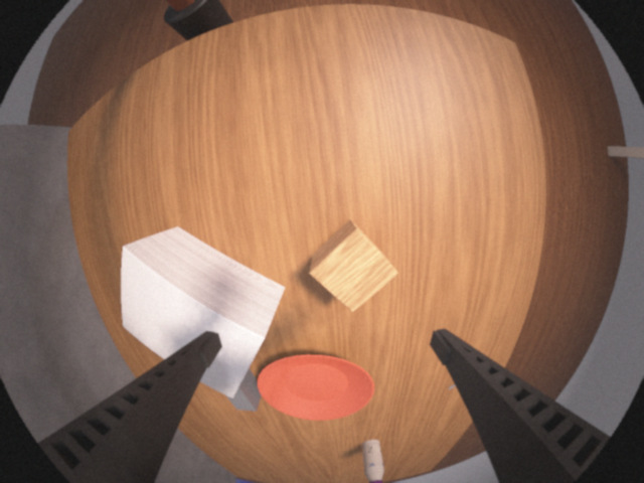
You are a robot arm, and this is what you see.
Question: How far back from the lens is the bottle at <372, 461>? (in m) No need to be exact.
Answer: 0.30

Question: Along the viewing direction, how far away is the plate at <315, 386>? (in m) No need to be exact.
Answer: 0.30

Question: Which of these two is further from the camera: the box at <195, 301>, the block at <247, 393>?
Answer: block

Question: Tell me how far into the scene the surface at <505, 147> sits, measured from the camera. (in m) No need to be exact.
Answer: 0.20

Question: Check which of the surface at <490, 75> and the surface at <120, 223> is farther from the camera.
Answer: surface at <120, 223>

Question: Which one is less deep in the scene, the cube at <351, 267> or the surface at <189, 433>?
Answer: cube at <351, 267>

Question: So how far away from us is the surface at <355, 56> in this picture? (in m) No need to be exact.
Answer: 0.19

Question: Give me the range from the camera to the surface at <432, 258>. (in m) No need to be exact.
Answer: 0.24

